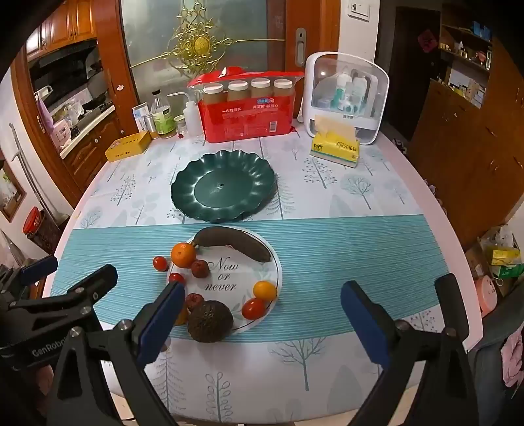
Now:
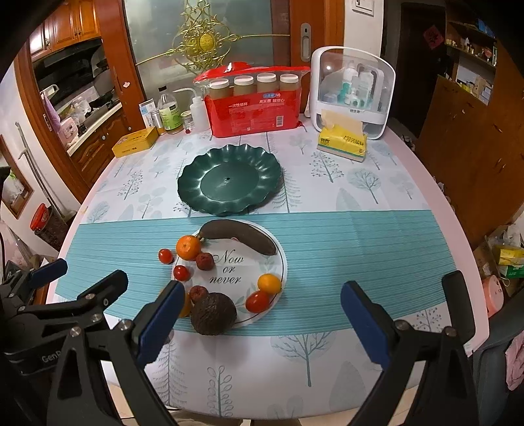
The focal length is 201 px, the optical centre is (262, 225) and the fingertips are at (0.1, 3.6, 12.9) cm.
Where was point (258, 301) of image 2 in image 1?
[254, 308]
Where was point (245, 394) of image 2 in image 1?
[244, 399]
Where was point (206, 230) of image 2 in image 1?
[200, 237]
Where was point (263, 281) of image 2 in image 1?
[258, 288]
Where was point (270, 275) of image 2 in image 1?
[265, 282]
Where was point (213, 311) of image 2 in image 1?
[210, 319]
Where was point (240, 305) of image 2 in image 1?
[236, 312]
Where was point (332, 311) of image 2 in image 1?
[328, 316]
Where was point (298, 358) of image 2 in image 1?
[295, 363]
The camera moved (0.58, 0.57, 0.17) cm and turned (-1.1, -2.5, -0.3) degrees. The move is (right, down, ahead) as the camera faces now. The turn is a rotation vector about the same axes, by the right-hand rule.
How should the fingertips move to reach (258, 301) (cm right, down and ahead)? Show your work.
In image 1: (254, 308)
Lens distortion: small
Without the rotation = (254, 308) rotated by (1.1, 2.5, 0.3) degrees = (262, 303)
Disparity in x = 262 − 258 = 4 px, too small to triangulate
Depth ≈ 27.1 cm
Right of the camera ≈ -0.6 cm
Down from the camera ≈ 10.8 cm
From the fingertips = (right, down, depth) − fingertips = (-0.6, 10.8, 27.1) − (0.1, 3.6, 12.9) = (-0.7, 7.2, 14.2) cm
Would the fingertips close on that exact spot? no
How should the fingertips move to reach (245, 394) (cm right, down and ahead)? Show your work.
In image 1: (244, 399)
Lens distortion: too large to triangulate
Depth ≈ 20.9 cm
Right of the camera ≈ -2.5 cm
Down from the camera ≈ 24.0 cm
From the fingertips = (right, down, depth) − fingertips = (-2.5, 24.0, 20.9) − (0.1, 3.6, 12.9) = (-2.6, 20.4, 8.0) cm
Would the fingertips close on that exact spot? no
